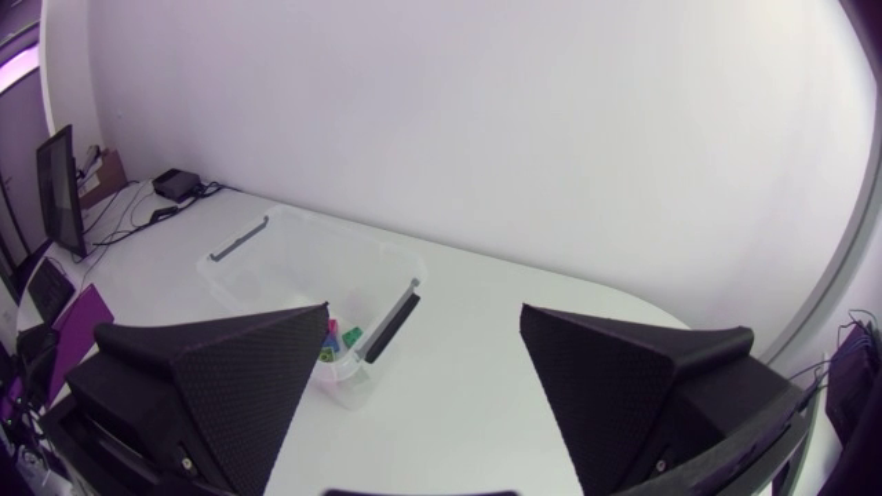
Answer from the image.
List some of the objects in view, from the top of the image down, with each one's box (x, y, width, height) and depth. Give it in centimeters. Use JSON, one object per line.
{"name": "small black box", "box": [153, 168, 48, 36], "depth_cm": 79.7}
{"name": "clear plastic storage box", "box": [197, 205, 229, 203], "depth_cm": 50.5}

